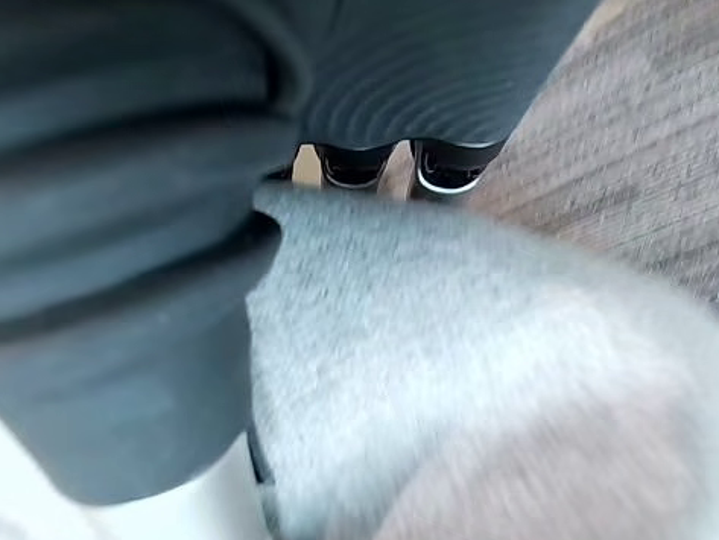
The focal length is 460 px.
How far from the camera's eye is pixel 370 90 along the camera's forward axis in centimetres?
6.7

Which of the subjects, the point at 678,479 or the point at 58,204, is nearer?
the point at 58,204

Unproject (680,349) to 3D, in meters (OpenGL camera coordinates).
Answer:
(0.051, -0.013, -0.079)

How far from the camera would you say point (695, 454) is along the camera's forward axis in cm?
6.9

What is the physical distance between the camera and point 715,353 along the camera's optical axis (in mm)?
80

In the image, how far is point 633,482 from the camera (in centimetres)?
6.7

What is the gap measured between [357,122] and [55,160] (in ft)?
0.156

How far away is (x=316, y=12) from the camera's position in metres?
0.051

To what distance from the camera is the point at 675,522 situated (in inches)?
2.46

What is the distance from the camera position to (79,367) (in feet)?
0.132

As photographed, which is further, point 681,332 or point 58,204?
point 681,332

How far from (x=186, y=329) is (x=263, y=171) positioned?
0.018m

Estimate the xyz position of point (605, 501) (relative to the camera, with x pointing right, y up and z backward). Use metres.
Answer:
(0.034, -0.032, -0.065)

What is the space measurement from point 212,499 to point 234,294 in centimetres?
2.6

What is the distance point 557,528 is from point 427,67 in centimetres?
6.4

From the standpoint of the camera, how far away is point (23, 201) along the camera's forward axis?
34 mm

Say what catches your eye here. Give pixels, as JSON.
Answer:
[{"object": "cloth", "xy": [514, 437]}]
